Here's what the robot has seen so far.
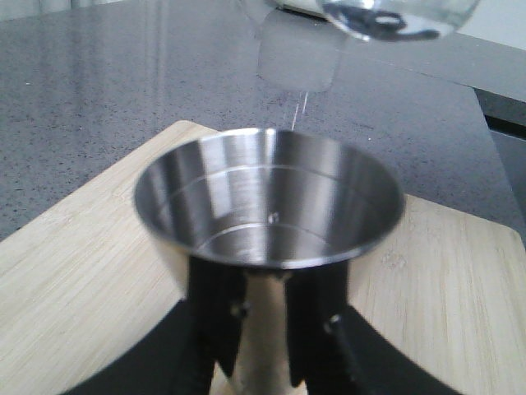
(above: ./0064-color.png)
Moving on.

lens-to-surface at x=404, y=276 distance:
240 millimeters
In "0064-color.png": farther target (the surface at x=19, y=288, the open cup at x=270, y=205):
the surface at x=19, y=288
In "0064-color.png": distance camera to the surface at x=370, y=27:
124 millimeters
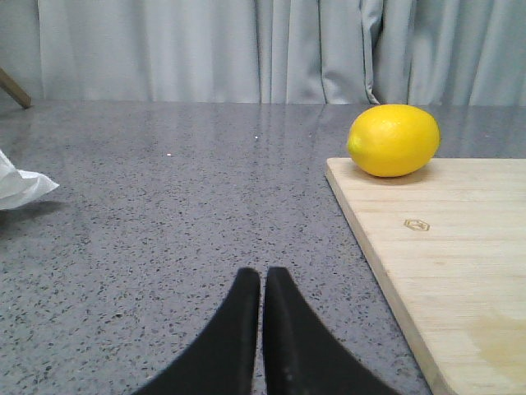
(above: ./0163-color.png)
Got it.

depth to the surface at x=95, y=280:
256 millimeters
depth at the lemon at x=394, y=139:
335 millimeters
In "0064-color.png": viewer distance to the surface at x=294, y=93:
512 millimeters
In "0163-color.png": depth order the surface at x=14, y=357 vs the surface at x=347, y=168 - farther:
the surface at x=347, y=168
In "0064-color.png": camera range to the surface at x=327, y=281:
64 millimeters
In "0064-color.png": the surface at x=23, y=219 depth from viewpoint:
241 millimeters
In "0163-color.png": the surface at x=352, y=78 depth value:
706 millimeters
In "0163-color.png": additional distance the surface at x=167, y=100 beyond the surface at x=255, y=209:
368 millimeters
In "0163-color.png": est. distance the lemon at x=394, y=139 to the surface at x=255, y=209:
129 millimeters
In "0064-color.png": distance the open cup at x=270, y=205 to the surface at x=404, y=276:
155 millimeters
